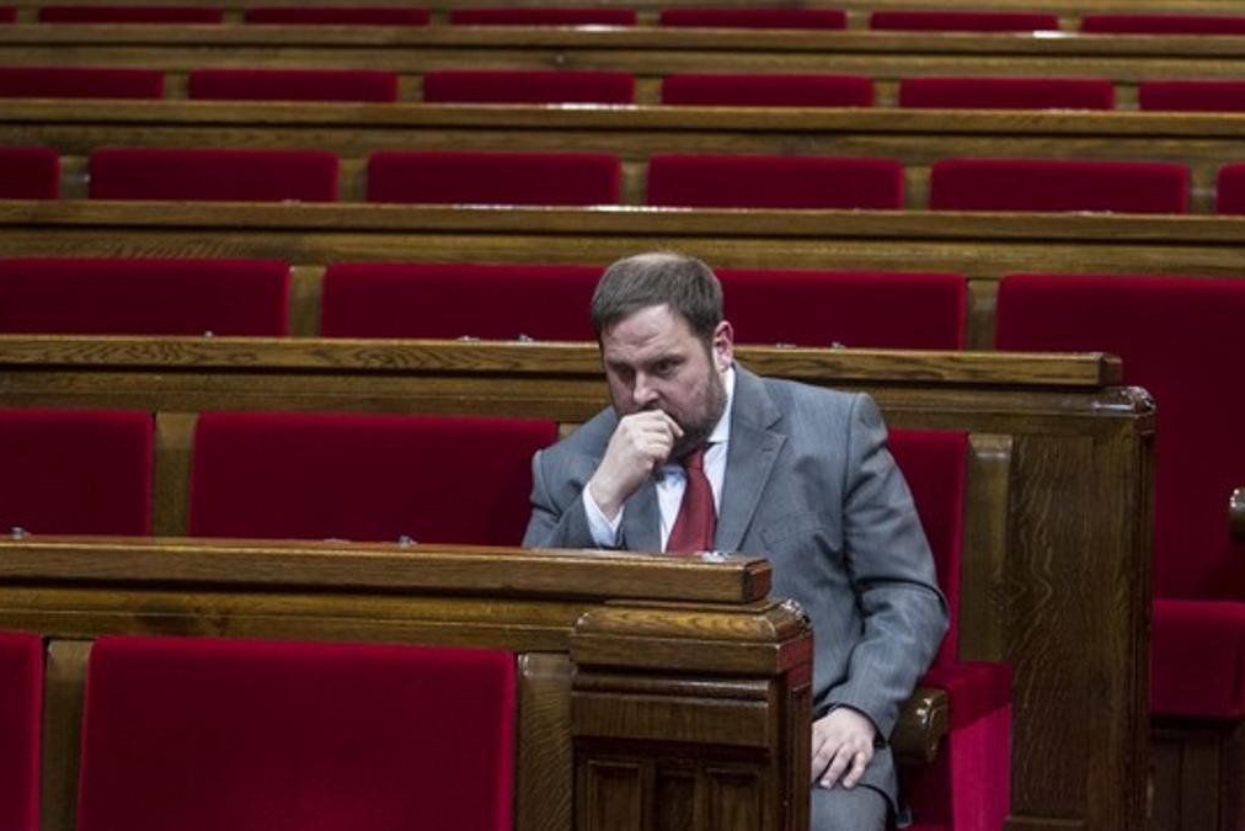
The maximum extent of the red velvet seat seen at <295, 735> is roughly 0.46 m.
